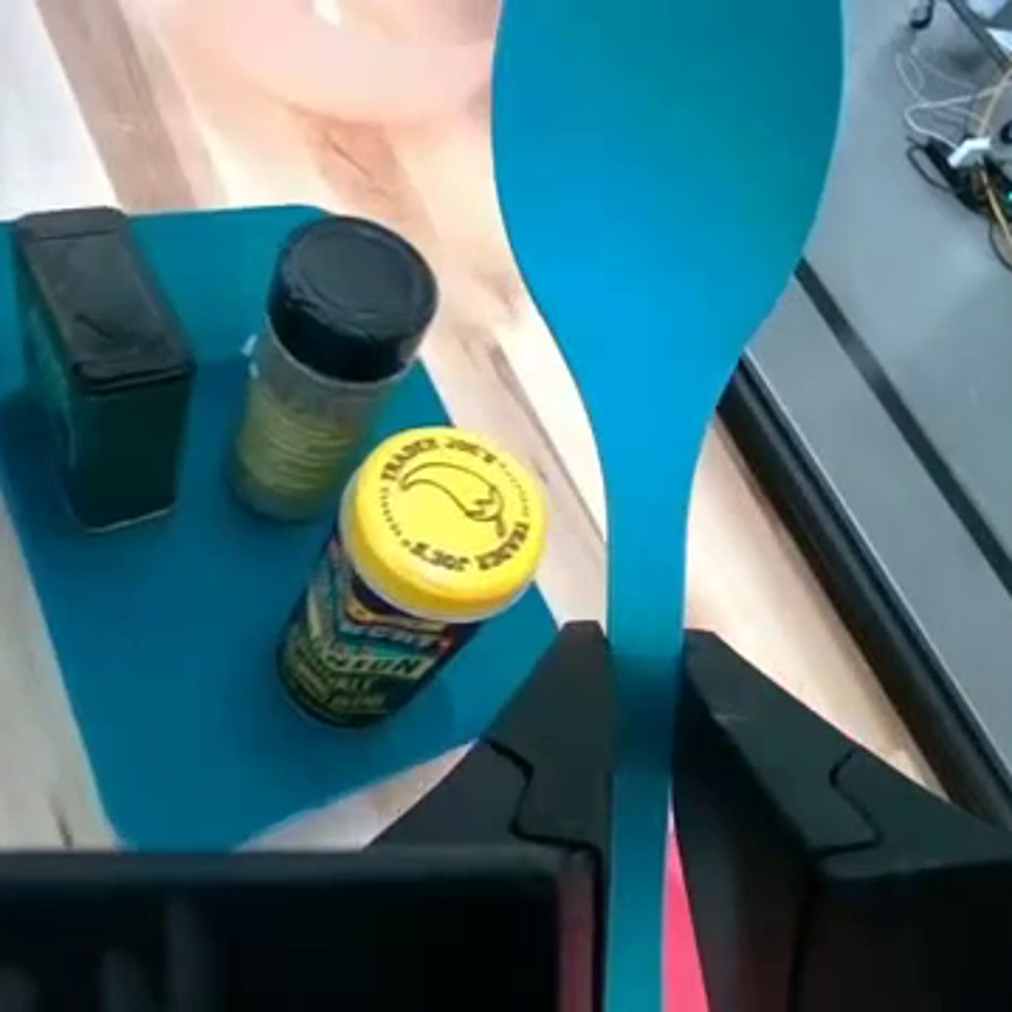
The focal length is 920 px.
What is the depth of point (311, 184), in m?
0.40
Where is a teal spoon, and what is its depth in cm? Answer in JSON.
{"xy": [661, 170], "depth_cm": 9.2}
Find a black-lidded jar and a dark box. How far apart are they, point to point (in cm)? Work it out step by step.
Black-lidded jar: at (334, 345), depth ≈ 24.5 cm
Dark box: at (94, 367), depth ≈ 23.0 cm
Offset across the image ≈ 5.7 cm
Depth offset = 24.5 − 23.0 = 1.5 cm
Distance = √(offset across the image² + depth offset²) = √(5.7² + 1.5²) = 5.9 cm
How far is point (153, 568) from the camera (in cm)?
29.6
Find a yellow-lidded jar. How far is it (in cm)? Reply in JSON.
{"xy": [418, 565], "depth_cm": 21.0}
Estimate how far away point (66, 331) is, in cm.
23.2
